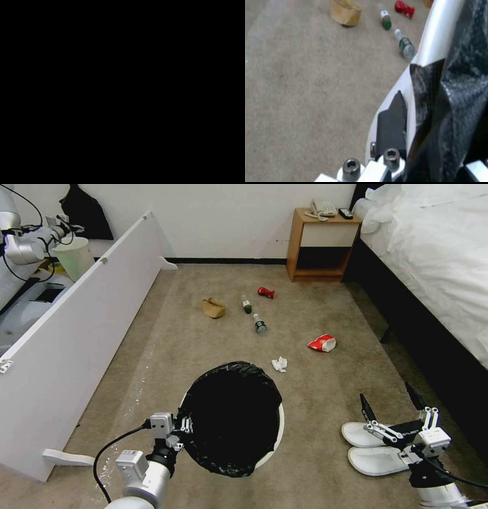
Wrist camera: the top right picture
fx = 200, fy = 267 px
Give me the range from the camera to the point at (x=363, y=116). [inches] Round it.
It's roughly 26 in from the lens.

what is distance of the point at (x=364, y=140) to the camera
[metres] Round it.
Estimated at 0.60 m.

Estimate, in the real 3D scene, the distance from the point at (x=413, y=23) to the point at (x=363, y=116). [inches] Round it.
Roughly 29 in in a straight line.

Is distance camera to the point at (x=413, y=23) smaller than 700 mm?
no

